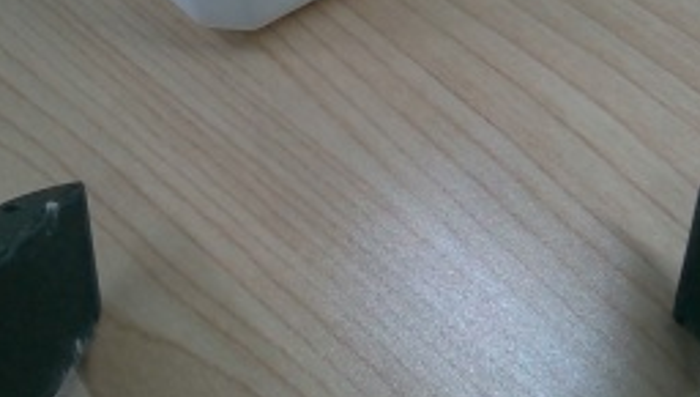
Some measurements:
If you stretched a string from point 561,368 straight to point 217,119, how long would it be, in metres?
0.074 metres
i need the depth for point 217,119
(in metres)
0.113 metres
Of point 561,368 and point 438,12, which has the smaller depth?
Point 561,368
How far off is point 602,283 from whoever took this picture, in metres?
0.102 metres
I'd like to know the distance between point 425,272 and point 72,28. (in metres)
0.087 metres
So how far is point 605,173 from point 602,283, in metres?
0.021 metres
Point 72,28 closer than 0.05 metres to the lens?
No
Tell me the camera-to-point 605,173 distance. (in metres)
0.110 metres
